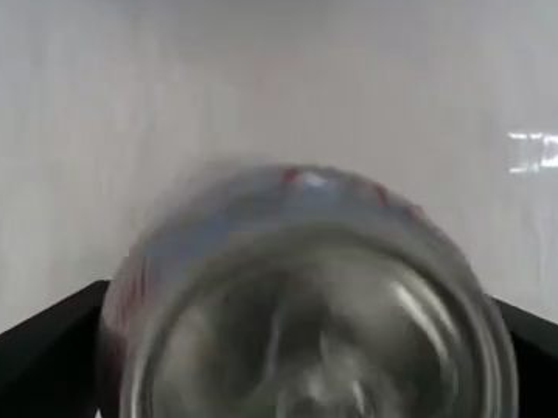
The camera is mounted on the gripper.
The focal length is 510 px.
greater camera distance (the spot at pixel (137, 42), the spot at pixel (496, 407)) = the spot at pixel (137, 42)
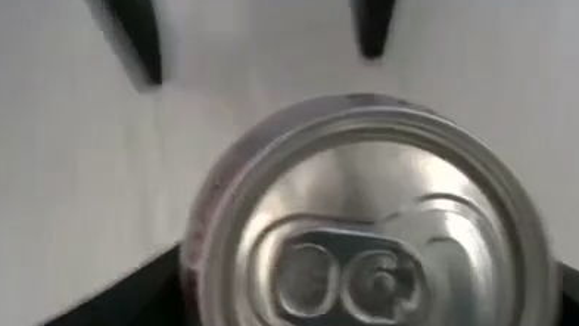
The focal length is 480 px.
greater camera distance (the spot at pixel (344, 216), the spot at pixel (557, 11)) = the spot at pixel (557, 11)
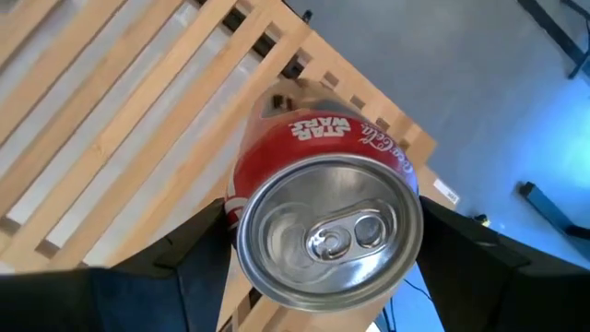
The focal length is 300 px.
greater camera distance (the spot at pixel (454, 59), the spot at pixel (423, 219)) = the spot at pixel (454, 59)
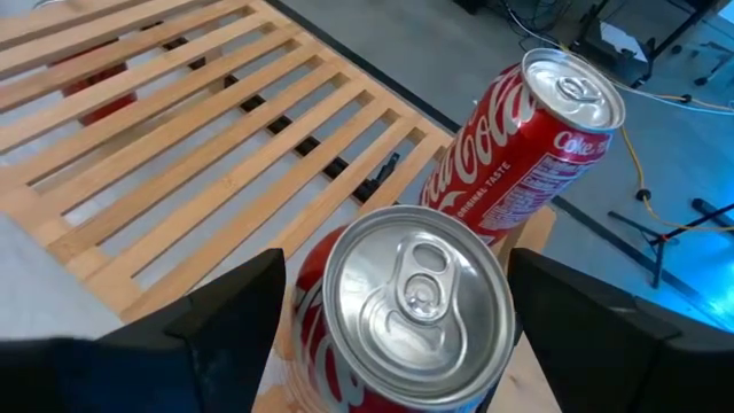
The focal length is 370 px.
greater camera distance (the spot at pixel (398, 172), the spot at pixel (653, 337)) = the spot at pixel (398, 172)
